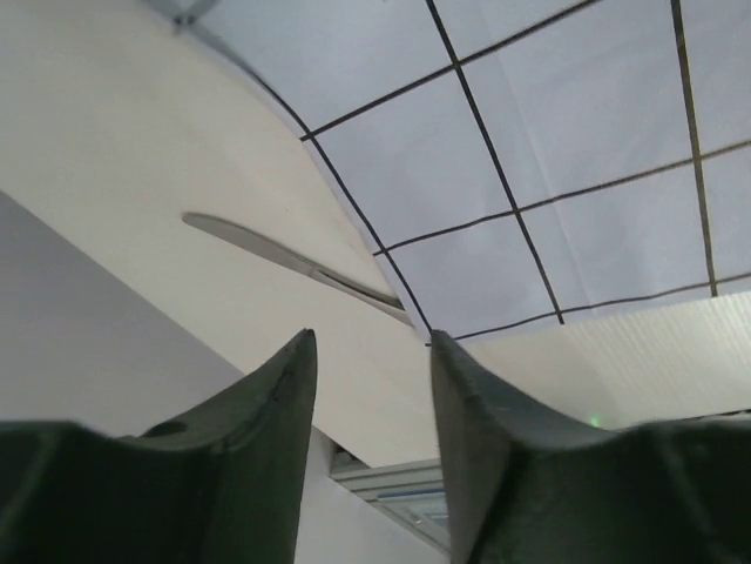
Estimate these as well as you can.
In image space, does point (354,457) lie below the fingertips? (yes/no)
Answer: Yes.
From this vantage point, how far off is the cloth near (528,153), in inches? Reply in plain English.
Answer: I'd say 8.8 inches.
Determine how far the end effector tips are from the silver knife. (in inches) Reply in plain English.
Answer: Distance is 6.8 inches.
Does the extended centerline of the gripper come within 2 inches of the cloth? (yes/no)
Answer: No.
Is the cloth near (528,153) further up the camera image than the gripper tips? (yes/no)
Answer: Yes.
